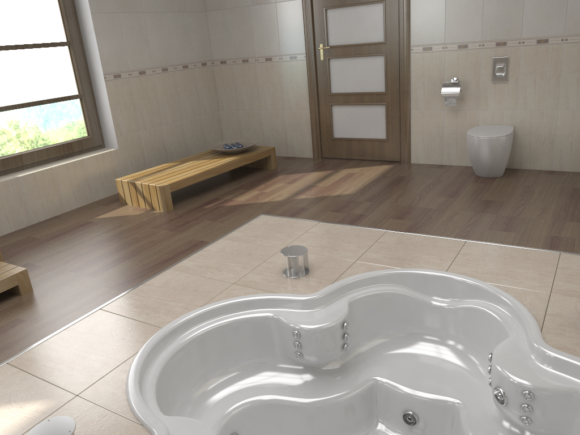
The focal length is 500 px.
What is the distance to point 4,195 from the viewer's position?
3820 millimetres

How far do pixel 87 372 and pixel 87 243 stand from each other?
1.61 m

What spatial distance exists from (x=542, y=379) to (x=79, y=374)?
183 centimetres

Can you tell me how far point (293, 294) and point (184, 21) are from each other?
149 inches

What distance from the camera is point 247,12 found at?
5.21m

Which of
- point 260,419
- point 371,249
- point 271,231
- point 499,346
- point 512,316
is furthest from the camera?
point 271,231

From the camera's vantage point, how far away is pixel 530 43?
3.98 m

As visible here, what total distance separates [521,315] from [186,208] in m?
2.72

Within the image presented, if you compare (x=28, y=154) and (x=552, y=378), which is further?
(x=28, y=154)

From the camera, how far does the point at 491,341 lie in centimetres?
239

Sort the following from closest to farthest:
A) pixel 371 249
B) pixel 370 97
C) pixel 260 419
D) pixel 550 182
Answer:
pixel 260 419 < pixel 371 249 < pixel 550 182 < pixel 370 97

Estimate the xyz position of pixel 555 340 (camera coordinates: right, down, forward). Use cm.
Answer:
(107, 50, 202)

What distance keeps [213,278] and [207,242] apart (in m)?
0.57

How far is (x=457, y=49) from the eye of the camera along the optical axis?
4275 millimetres

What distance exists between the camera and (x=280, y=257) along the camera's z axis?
302 cm

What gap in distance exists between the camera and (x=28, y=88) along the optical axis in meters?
4.09

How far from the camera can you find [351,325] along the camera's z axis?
262cm

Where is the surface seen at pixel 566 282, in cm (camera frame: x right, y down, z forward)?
(135, 32, 245)

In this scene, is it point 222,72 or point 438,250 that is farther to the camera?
point 222,72

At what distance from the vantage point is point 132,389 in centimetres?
192

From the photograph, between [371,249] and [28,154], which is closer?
[371,249]

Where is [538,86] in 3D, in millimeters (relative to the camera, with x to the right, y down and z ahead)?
(2003, -1053, 4052)

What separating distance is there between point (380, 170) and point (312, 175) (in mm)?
635
